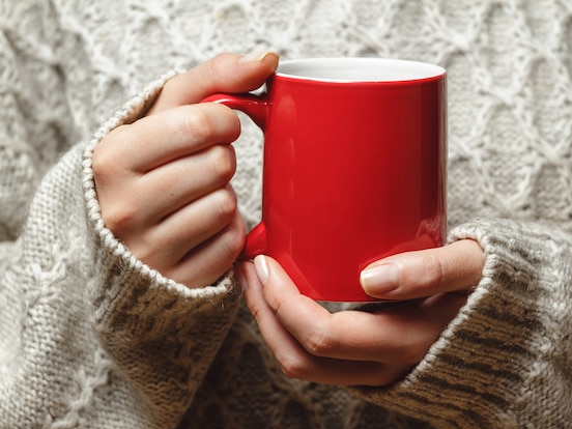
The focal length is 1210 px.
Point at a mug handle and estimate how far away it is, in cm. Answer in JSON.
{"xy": [259, 118], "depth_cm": 55.3}
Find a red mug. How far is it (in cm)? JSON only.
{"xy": [348, 168], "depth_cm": 53.1}
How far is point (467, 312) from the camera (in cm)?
56.7
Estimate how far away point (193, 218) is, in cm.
54.7
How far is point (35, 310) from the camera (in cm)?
63.4
